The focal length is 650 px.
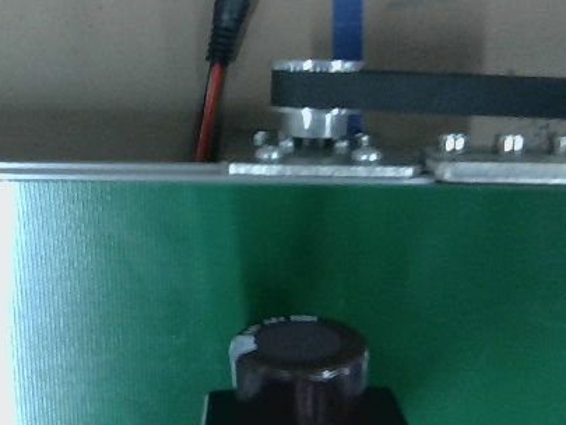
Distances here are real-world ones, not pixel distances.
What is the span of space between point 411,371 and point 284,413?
49mm

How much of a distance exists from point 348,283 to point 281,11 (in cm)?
9.8

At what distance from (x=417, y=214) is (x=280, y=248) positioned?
0.035 m

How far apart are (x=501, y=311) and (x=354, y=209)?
4.7 centimetres

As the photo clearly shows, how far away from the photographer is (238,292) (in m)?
0.167

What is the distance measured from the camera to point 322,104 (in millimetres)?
175

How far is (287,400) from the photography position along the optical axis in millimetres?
138

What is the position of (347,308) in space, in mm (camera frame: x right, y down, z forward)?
(17, 25, 169)

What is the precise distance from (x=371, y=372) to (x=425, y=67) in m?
0.106

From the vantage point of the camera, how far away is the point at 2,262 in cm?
16.3

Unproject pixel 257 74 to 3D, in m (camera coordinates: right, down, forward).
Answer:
(-0.009, -0.047, 0.218)

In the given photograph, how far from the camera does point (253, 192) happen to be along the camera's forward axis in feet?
0.525

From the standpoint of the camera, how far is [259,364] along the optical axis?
140 millimetres

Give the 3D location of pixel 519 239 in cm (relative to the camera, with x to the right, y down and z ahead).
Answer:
(5.9, 0.7, 16.6)

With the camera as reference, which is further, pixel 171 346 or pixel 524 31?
pixel 524 31

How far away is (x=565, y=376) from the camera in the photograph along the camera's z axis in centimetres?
17.6

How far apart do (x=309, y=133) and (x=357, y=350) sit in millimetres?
63

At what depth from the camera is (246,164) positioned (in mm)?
157

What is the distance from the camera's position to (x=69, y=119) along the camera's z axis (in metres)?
0.219

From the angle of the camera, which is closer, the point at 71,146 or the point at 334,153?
the point at 334,153

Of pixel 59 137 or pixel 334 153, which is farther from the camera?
pixel 59 137
